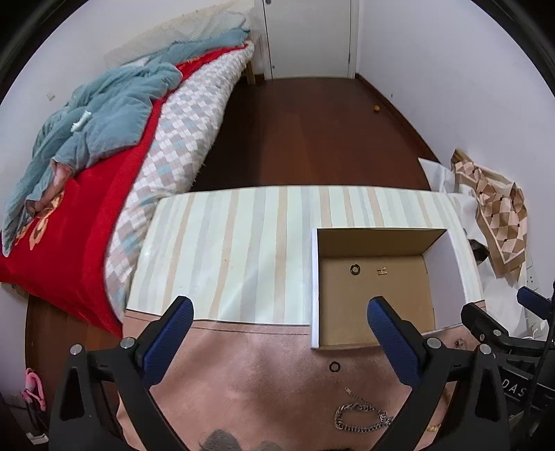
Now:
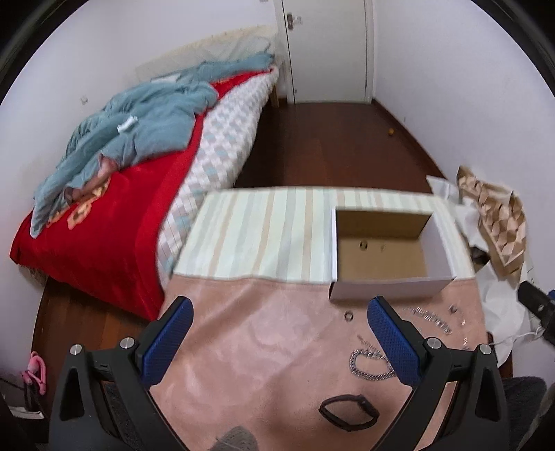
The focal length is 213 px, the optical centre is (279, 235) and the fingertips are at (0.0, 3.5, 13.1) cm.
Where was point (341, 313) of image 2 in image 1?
[325, 364]
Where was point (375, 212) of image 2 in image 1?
[372, 229]
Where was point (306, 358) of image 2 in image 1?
[284, 415]
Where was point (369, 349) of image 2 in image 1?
[358, 402]
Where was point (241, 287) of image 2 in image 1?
[198, 334]
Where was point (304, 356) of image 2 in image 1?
[281, 412]
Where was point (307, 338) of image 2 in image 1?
[284, 393]
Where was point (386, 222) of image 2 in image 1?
[385, 240]
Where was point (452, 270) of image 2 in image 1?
[466, 296]
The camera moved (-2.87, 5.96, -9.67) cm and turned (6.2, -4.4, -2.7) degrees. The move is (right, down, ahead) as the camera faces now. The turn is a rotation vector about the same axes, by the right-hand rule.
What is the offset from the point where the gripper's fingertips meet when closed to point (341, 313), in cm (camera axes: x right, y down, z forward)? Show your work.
Same point in image 1: (325, 364)
Lens distortion: too large to triangulate
Depth by eye ≈ 28.6 cm
Right of the camera ≈ 9.0 cm
Down from the camera ≈ 11.3 cm
Offset = (right, down, depth) - fingertips = (9.0, 11.3, 28.6) - (0.0, 3.5, 13.1) = (9.0, 7.8, 15.5) cm
Would closing now pinch that exact spot? no
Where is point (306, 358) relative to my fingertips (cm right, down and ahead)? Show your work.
Same point in image 1: (284, 415)
Lens distortion: too large to triangulate
Depth by eye ≈ 25.3 cm
Right of the camera ≈ 3.7 cm
Down from the camera ≈ 16.7 cm
Offset = (right, down, depth) - fingertips = (3.7, 16.7, 25.3) - (0.0, 3.5, 13.1) = (3.7, 13.2, 12.2) cm
Would closing now pinch that exact spot? no
